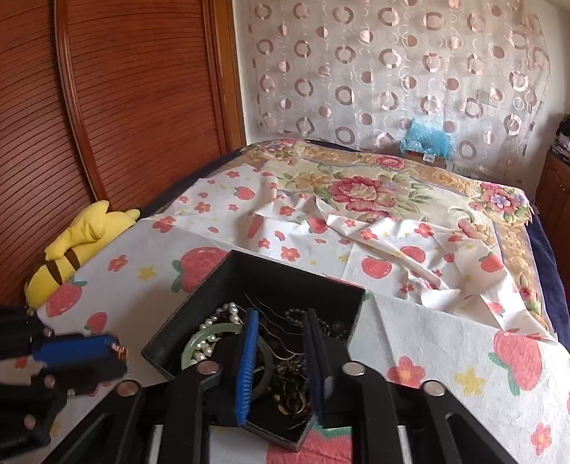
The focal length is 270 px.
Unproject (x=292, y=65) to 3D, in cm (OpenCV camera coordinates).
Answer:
(6.2, -128.1, 174.8)

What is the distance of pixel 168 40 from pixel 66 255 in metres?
0.885

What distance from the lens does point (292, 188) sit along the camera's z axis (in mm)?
1041

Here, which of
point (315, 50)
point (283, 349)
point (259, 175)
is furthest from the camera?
point (315, 50)

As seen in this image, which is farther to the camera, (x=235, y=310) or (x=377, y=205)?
(x=377, y=205)

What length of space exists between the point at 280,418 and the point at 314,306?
0.100 meters

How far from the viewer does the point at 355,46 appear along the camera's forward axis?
147.6cm

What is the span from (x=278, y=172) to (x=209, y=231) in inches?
18.72

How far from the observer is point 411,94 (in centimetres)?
152.2

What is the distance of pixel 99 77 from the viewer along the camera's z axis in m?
0.598

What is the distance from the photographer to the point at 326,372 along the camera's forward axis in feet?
0.243

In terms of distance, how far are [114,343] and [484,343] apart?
1.036 feet

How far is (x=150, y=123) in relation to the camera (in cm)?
86.4

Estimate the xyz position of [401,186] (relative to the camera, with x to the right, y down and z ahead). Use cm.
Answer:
(48.5, -19.3, 102.0)

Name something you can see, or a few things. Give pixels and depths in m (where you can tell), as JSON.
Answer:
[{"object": "bangle", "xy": [215, 329]}, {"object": "box", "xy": [213, 289], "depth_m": 0.228}, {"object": "wooden wardrobe", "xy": [66, 91]}]

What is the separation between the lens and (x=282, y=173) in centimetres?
111.4

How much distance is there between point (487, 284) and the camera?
0.484m

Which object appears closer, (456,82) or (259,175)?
(259,175)
